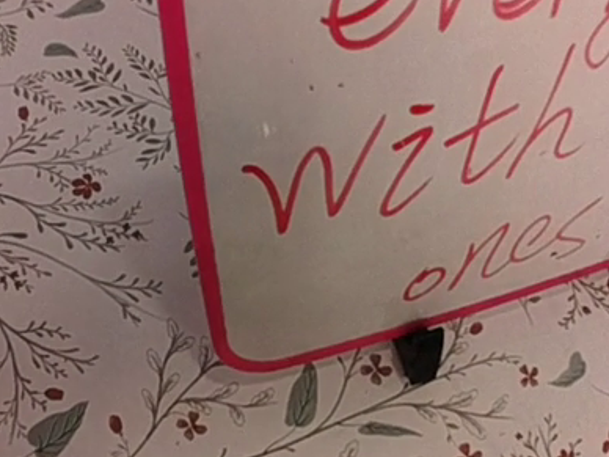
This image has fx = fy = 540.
(1) Looking at this photo, what's the depth of the surface at [344, 325]?
Solution: 21.4cm
(2) What's the range from the camera to the surface at [529, 291]?
Solution: 24.9cm
(3) What depth would a depth sensor at the camera report for the surface at [330, 289]?
Solution: 19.7cm
(4) What's the camera's distance to the surface at [5, 291]?
Solution: 22.3cm
(5) For the surface at [185, 292] and the surface at [266, 115], how much farther from the camera is the first?
Solution: 9.7cm
(6) Give me the range from the camera to the surface at [532, 77].
Solution: 16.3cm
(7) Distance from the surface at [330, 289] to the surface at [344, 325]?
Solution: 2.5cm
(8) How far does the surface at [529, 291] sit from the surface at [185, 292]?
Solution: 16.7cm
